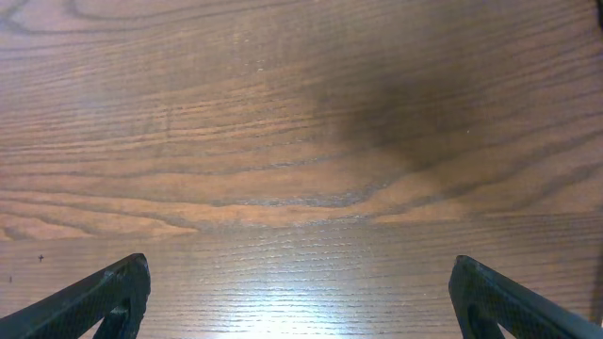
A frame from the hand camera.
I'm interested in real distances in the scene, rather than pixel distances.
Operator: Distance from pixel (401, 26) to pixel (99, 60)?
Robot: My estimate is 28.8 cm.
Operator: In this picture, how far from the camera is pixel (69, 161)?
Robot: Maybe 29.2 cm.
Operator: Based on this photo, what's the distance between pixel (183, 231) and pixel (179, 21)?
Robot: Estimated: 19.6 cm.
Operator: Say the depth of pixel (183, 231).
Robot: Estimated at 25.4 cm.
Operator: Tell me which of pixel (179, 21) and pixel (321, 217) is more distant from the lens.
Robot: Probably pixel (179, 21).
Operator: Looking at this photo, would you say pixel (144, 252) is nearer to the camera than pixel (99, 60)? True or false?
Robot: true
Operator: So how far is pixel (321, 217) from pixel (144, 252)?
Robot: It comes to 15.5 cm.
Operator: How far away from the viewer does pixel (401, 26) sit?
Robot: I'd estimate 23.9 cm.
